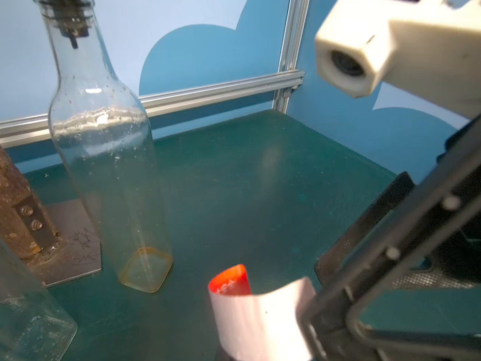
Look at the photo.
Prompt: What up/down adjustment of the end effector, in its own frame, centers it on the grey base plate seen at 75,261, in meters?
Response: Down 0.096m

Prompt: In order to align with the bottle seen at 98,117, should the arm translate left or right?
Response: Left

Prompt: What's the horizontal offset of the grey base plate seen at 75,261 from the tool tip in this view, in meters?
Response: Left 0.192m

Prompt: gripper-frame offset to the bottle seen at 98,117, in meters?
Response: Left 0.084m, up 0.069m, forward 0.090m

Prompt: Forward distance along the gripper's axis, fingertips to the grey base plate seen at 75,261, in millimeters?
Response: 162mm

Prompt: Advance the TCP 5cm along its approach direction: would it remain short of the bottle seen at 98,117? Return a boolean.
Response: True

